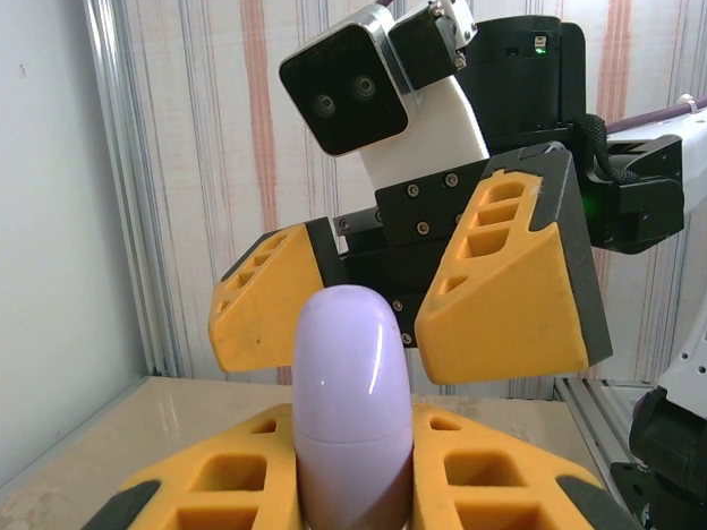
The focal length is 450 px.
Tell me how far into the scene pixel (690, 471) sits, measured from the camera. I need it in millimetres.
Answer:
371 millimetres.
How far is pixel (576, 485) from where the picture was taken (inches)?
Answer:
2.4 inches.
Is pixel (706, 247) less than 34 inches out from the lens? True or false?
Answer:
True.
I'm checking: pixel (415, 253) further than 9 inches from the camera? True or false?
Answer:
False.
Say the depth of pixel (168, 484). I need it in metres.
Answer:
0.064 metres.
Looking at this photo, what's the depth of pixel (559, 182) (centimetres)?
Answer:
10.8 centimetres.
